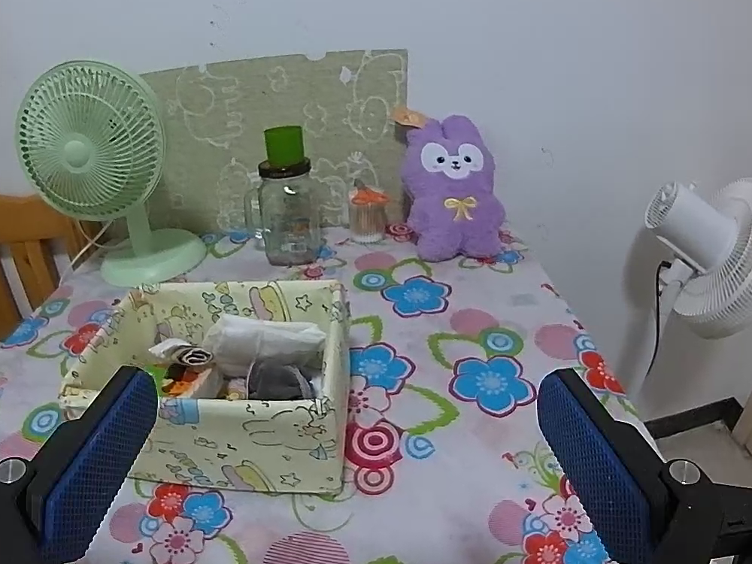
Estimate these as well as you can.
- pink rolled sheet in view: N
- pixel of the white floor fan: (718, 251)
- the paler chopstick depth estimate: no paler chopstick in this image
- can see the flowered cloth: Y
